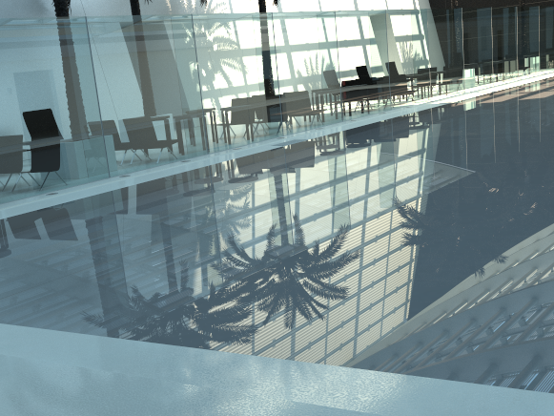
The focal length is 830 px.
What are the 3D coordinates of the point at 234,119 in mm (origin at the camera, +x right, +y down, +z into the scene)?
(-895, -1790, 17416)

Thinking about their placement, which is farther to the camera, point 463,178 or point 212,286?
point 463,178

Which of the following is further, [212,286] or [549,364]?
[212,286]

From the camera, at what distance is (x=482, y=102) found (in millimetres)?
23455

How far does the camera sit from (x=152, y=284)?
6634mm

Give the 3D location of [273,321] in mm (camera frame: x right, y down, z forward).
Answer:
(-25, 731, 5341)

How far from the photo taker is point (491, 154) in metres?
12.5

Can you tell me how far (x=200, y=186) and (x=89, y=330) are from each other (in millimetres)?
6901

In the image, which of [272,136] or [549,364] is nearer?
[549,364]

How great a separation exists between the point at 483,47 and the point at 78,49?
19.3 metres

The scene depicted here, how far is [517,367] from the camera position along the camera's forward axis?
13.7ft

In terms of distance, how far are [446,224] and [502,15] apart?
2544 centimetres

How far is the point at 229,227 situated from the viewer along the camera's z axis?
879cm

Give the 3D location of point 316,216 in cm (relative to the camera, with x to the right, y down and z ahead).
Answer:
(41, 9, 894)

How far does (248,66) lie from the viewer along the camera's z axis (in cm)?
1785

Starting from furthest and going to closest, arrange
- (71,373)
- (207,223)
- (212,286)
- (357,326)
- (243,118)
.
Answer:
(243,118), (207,223), (212,286), (357,326), (71,373)

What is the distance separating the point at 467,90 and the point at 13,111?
19189 mm

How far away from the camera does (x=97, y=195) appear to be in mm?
12599

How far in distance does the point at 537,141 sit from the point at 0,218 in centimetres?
817

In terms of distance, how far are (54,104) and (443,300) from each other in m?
9.38

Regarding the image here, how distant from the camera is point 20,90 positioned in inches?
501

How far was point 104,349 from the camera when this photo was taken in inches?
198

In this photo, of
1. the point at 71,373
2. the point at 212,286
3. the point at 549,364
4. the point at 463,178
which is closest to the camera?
the point at 549,364
